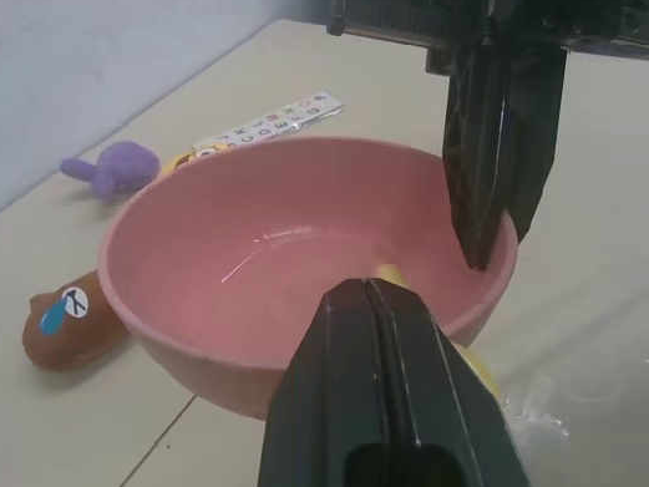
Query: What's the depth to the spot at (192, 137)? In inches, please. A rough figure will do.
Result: about 26 in
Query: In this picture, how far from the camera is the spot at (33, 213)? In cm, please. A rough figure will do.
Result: about 58 cm
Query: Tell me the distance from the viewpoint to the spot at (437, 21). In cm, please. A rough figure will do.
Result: about 15 cm
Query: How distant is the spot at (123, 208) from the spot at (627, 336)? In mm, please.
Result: about 339 mm
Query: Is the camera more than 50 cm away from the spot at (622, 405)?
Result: no
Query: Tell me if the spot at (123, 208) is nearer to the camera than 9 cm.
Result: no
